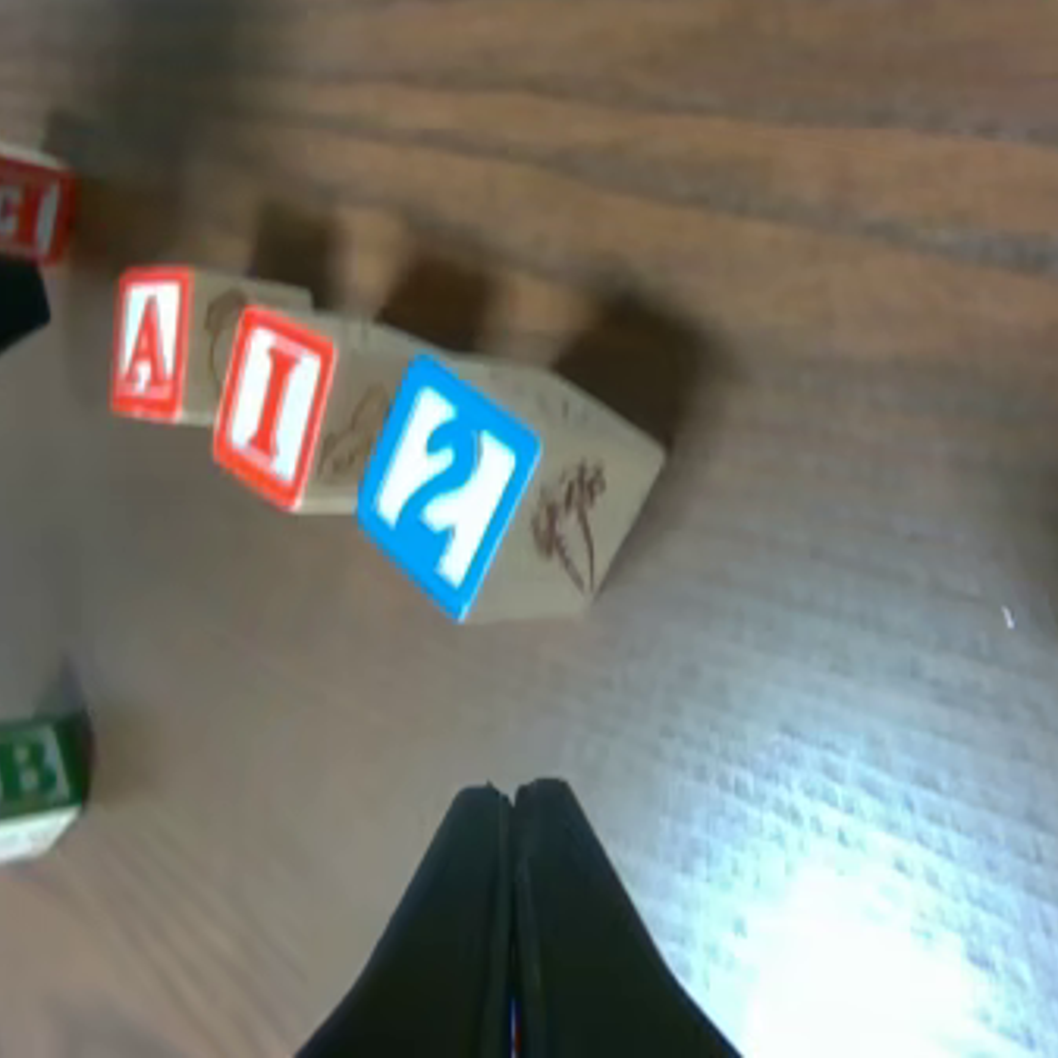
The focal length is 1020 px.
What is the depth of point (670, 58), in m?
0.158
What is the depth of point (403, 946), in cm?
6.7
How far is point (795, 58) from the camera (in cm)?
14.4
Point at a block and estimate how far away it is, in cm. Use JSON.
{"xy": [513, 475], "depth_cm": 13.9}
